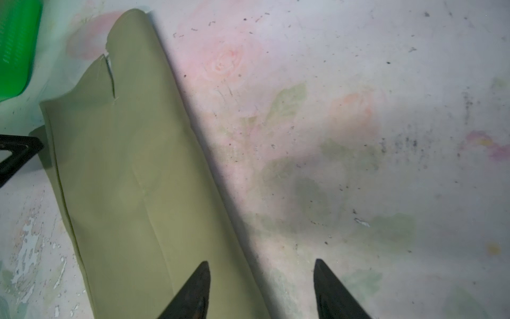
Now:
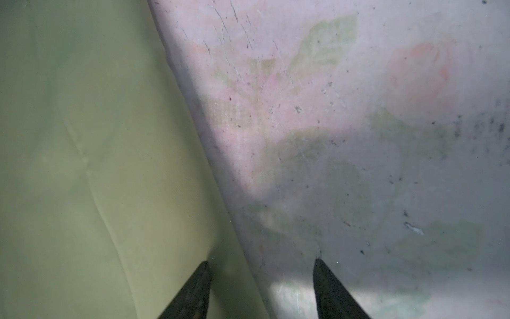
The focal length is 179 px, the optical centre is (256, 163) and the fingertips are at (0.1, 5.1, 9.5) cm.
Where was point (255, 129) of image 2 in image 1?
[246, 162]
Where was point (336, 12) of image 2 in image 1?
[292, 82]
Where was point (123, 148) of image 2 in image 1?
[165, 182]
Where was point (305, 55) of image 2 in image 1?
[275, 111]
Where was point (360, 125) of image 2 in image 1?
[315, 152]
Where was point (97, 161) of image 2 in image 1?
[151, 191]
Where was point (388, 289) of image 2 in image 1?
[349, 271]
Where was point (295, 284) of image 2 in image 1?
[280, 270]
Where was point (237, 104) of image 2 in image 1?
[234, 147]
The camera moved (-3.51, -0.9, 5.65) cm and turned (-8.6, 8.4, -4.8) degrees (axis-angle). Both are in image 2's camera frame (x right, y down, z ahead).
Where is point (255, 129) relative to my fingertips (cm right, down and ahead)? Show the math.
Same point in image 1: (246, 162)
Lens distortion: small
Without the rotation = (246, 162) rotated by (8.6, -8.4, 4.8) degrees = (220, 133)
Parallax in x = 220 - 255 = -35 px
Pixels from centre = 220 - 256 = -36 px
Depth = (focal length · move right - pixels from centre · move ahead) / parallax = (179 · (-3.51) - (-36) · 5.65) / (-35) = (-628.29 - (-203.4)) / (-35) = -424.89 / (-35) = 12.1 cm
Right of the camera ≈ -0.1 cm
Down from the camera ≈ -2.1 cm
From the fingertips = (right, down, depth) - fingertips = (-0.1, -2.1, 12.1) - (0.1, 5.1, 9.5) = (-0.2, -7.2, 2.6) cm
Between the fingers? no
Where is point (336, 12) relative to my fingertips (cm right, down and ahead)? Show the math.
Same point in image 1: (292, 82)
Lens distortion: small
Without the rotation = (292, 82) rotated by (8.6, -8.4, 4.8) degrees = (275, 52)
Parallax in x = 275 - 336 = -61 px
Pixels from centre = 275 - 256 = 19 px
Depth = (focal length · move right - pixels from centre · move ahead) / parallax = (179 · (-3.51) - 19 · 5.65) / (-61) = (-628.29 - 107.35) / (-61) = -735.64 / (-61) = 12.1 cm
Right of the camera ≈ 5.3 cm
Down from the camera ≈ -9.5 cm
From the fingertips = (right, down, depth) - fingertips = (5.3, -9.5, 12.1) - (0.1, 5.1, 9.5) = (5.2, -14.6, 2.6) cm
Between the fingers? no
